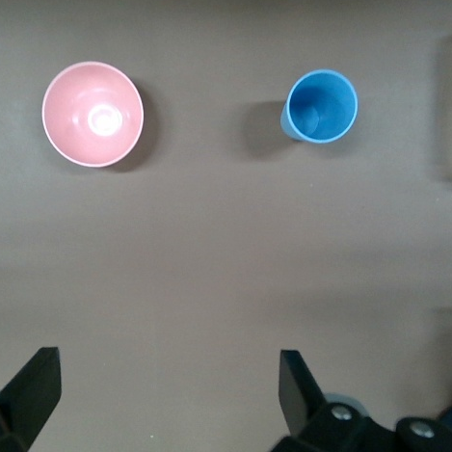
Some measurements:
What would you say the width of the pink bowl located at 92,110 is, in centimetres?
Somewhere near 13.5 centimetres.
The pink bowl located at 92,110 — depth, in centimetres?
The depth is 53.5 centimetres.
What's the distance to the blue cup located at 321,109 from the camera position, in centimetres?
Around 51.9 centimetres.
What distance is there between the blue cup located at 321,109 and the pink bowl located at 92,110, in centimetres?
Around 32.5 centimetres.
